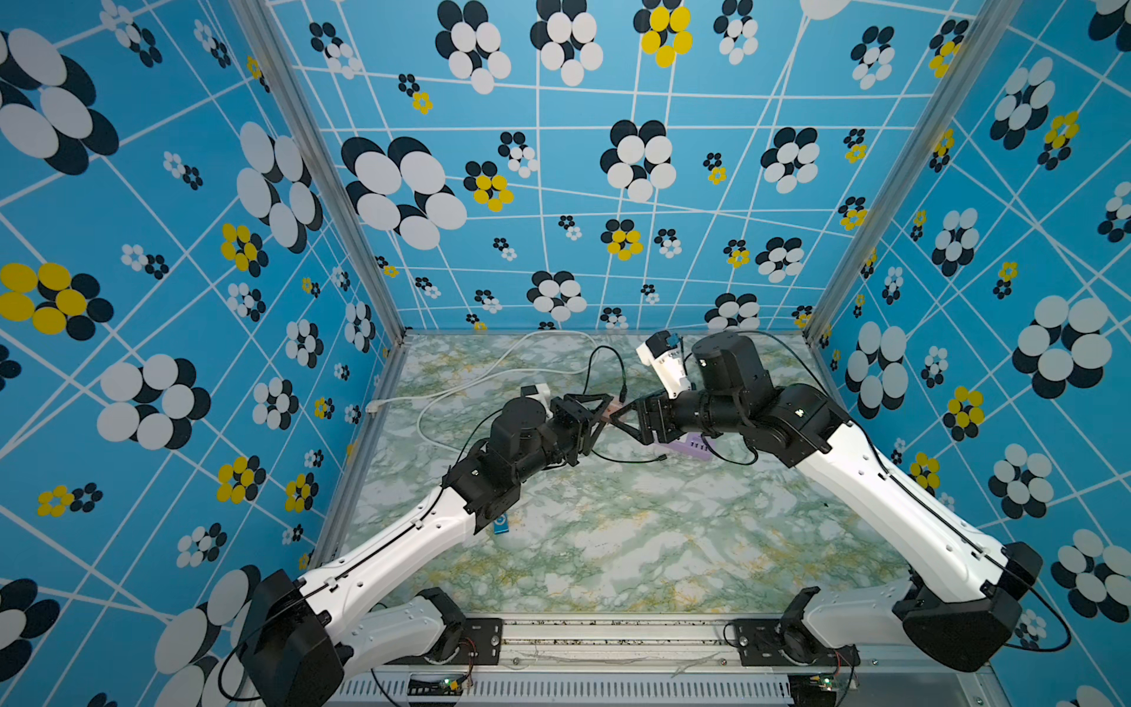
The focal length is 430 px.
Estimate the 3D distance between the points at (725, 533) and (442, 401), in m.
0.718
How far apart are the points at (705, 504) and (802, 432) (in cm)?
51.3
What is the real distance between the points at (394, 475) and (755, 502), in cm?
78.3
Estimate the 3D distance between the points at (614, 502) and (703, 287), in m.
0.615
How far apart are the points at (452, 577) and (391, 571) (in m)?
0.415
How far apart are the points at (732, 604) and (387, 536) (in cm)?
63.6
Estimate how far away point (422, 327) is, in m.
1.257
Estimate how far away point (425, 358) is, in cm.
117.8
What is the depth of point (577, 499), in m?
0.921
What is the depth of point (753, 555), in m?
0.850
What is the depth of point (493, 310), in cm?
121.4
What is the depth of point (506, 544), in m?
0.864
